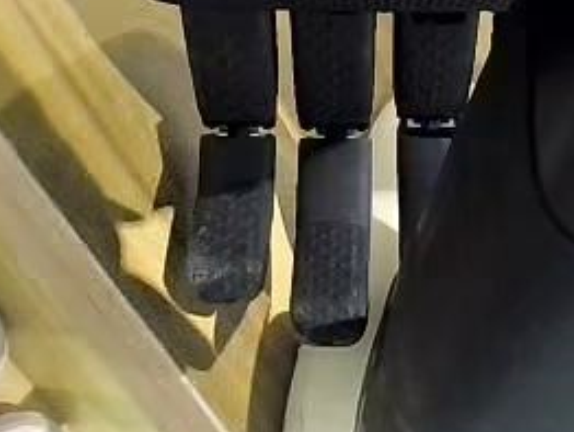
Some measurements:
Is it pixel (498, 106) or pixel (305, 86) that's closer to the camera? pixel (498, 106)
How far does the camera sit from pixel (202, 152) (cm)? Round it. 14
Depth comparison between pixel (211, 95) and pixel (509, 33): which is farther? pixel (211, 95)
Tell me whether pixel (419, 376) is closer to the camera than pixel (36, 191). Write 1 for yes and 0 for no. 1
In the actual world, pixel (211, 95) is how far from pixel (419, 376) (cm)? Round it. 7
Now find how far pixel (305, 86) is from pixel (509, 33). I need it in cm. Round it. 8
